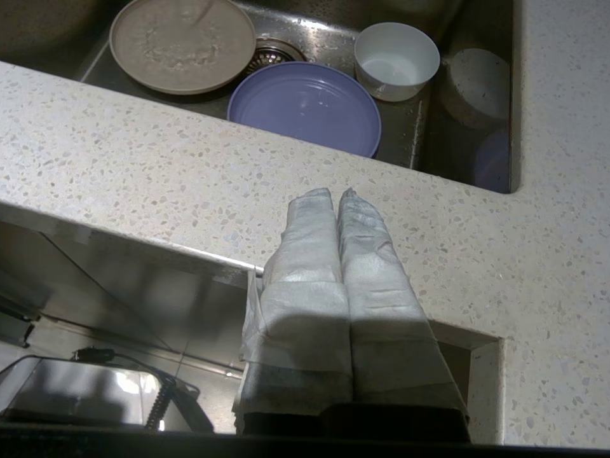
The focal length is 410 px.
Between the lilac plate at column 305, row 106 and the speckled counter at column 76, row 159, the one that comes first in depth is the speckled counter.
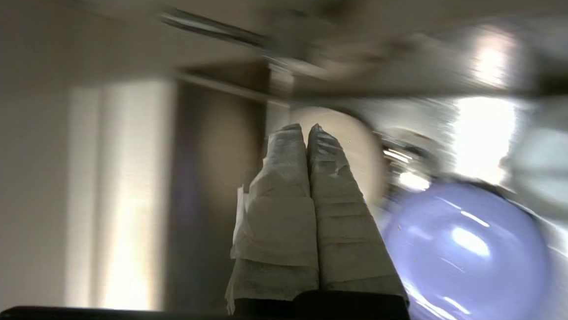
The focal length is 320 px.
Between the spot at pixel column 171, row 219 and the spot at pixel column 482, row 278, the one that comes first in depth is the spot at pixel column 482, row 278.
